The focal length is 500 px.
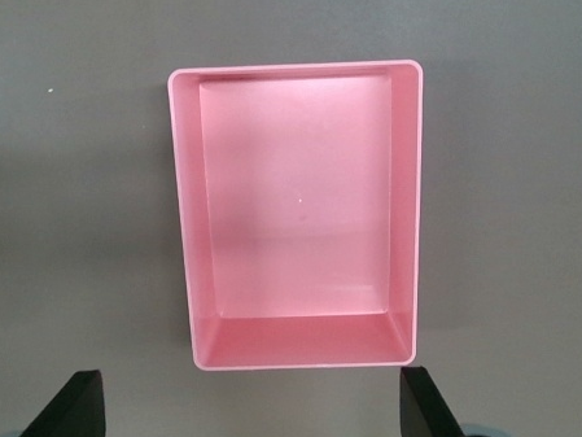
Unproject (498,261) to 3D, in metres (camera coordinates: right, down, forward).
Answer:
(0.256, 0.052, 0.623)

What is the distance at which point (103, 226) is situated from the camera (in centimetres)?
61.3

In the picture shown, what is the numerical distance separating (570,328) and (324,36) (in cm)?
48.0

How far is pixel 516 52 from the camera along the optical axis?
55.0 cm

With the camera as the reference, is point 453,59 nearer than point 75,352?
Yes

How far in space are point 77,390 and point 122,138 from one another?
1.605ft

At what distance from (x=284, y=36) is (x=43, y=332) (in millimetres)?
485

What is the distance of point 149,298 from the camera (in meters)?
0.641

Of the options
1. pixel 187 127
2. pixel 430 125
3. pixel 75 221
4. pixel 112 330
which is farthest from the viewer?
pixel 112 330

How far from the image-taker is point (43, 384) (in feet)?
2.228

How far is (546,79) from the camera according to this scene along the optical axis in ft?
1.832

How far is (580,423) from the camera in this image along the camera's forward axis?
69.0 centimetres

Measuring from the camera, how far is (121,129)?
0.578 m

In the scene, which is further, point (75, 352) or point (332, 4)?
point (75, 352)

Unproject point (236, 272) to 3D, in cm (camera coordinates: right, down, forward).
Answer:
(-6.8, 6.8, 63.3)

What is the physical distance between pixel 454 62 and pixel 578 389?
0.463m

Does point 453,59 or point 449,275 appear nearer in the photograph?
point 453,59

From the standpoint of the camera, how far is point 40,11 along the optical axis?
54.1cm

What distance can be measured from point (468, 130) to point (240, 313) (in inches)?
14.08

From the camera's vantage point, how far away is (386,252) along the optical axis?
622 mm

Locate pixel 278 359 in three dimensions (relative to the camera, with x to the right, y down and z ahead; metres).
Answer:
(-0.015, 0.157, 0.569)

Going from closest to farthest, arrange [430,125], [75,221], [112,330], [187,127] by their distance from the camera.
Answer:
[187,127]
[430,125]
[75,221]
[112,330]

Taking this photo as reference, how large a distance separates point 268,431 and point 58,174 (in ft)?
1.430
